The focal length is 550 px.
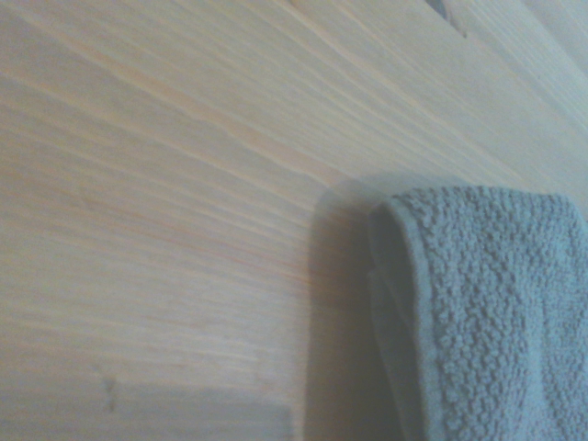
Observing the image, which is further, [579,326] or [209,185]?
[579,326]

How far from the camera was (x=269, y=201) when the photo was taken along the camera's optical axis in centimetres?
16.4

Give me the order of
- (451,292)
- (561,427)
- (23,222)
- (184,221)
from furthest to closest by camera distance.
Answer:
1. (561,427)
2. (451,292)
3. (184,221)
4. (23,222)

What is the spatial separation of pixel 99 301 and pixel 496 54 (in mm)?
242

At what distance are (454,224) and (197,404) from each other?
0.100 metres

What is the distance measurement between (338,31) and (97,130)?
0.103m

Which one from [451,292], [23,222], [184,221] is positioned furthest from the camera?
[451,292]

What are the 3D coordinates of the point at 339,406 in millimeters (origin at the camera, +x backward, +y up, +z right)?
(-173, -56, 15)

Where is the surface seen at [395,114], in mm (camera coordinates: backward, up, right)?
(-216, 44, 40)

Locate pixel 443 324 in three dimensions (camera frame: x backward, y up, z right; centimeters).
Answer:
(-16.7, -2.9, 4.6)

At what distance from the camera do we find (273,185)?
165 mm

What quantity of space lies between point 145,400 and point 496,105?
0.225 m

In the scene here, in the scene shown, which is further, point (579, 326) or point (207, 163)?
point (579, 326)

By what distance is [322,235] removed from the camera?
0.582ft

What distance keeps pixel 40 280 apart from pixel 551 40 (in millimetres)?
333

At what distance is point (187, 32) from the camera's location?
5.92 inches

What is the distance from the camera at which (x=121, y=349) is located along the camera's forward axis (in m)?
0.126

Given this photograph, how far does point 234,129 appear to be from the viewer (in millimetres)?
158

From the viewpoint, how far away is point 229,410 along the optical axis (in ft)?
0.473

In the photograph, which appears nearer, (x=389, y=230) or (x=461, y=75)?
(x=389, y=230)

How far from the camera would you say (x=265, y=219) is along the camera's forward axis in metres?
0.162

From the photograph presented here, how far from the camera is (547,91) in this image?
12.85 inches

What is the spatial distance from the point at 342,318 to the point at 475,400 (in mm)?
46
